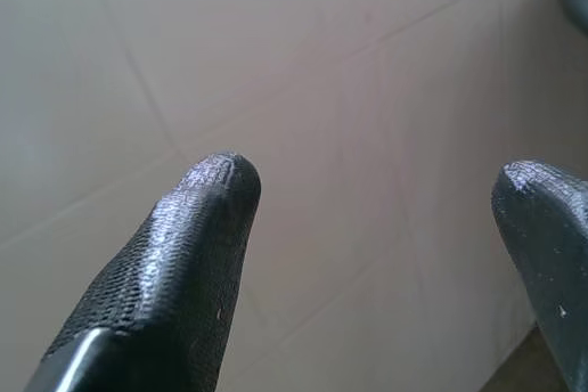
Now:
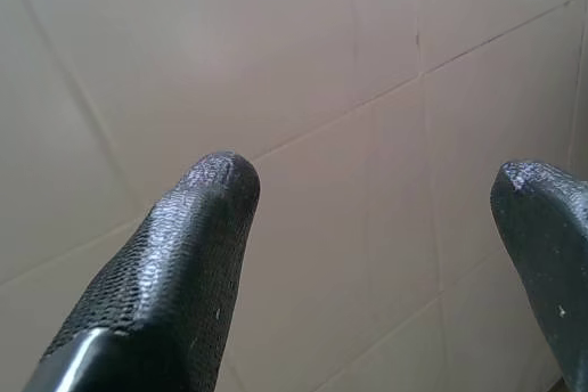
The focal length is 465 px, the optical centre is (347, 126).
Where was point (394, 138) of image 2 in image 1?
[360, 103]
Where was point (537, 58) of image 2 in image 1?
[467, 33]
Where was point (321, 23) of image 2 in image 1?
[296, 14]
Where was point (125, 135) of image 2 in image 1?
[161, 105]
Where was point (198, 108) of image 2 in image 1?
[212, 83]
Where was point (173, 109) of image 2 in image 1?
[194, 85]
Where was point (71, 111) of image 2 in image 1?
[123, 88]
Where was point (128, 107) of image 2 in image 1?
[162, 84]
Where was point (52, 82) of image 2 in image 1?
[111, 67]
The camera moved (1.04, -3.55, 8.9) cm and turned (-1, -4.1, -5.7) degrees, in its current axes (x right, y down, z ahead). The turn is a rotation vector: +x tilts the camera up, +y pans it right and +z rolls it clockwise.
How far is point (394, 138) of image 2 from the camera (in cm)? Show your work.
Match in image 1: (360, 103)
Lens distortion: small
With the camera's turn undone = (360, 103) rotated by (1, 4.1, 5.7) degrees = (396, 98)
Shift in y = 98 - 138 = -40 px
Pixels from centre = 98 - 126 = -28 px
Depth = (focal length × move down - pixels from centre × move ahead) / shift = (465 × (-3.55) - (-28) × 8.9) / (-40) = (-1650.75 - (-249.2)) / (-40) = -1401.55 / (-40) = 35.0 cm
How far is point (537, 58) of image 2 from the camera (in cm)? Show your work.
Match in image 1: (467, 33)
Lens distortion: small
With the camera's turn undone = (467, 33) rotated by (1, 4.1, 5.7) degrees = (513, 37)
Shift in x = 513 - 537 = -24 px
Pixels from centre = 513 - 347 = 166 px
Depth = (focal length × move right - pixels from centre × move ahead) / shift = (465 × 1.04 - 166 × 8.9) / (-24) = (483.6 - 1477.4) / (-24) = -993.8 / (-24) = 41.4 cm
